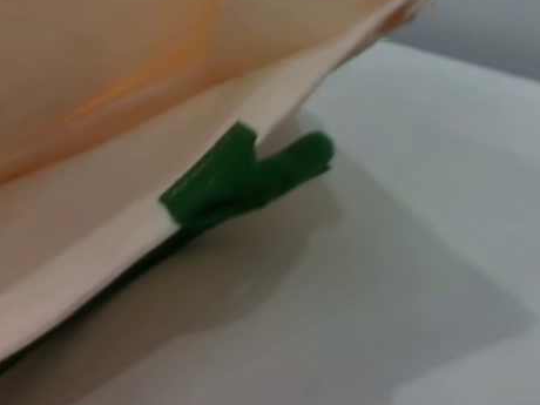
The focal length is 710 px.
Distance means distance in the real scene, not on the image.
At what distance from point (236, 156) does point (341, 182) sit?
0.14 metres

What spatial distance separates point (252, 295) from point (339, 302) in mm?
38

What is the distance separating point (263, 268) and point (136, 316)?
0.195 ft

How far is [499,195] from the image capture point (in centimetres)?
34.1

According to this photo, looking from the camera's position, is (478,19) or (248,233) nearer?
(248,233)

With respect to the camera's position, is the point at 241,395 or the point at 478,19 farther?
the point at 478,19

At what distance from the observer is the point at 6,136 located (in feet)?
1.17

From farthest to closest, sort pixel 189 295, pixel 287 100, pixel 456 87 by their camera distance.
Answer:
1. pixel 456 87
2. pixel 189 295
3. pixel 287 100

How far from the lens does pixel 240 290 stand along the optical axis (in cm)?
31.4

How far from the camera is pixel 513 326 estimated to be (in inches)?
11.12

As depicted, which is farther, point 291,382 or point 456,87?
point 456,87

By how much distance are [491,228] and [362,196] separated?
64mm

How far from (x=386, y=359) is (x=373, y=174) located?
11.5 centimetres

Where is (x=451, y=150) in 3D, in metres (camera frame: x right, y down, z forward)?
(0.095, -0.027, 0.370)

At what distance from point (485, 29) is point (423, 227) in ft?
0.62

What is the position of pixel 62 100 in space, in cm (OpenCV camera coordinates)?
(-10.4, -5.1, 36.1)

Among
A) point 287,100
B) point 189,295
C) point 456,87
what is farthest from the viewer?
point 456,87

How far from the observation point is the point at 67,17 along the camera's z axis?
334mm

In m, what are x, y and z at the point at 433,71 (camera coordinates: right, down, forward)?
(0.099, -0.080, 0.430)

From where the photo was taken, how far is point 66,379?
0.951 feet

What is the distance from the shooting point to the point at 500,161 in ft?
1.18

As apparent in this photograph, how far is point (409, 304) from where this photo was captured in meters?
0.30

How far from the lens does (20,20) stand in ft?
1.06
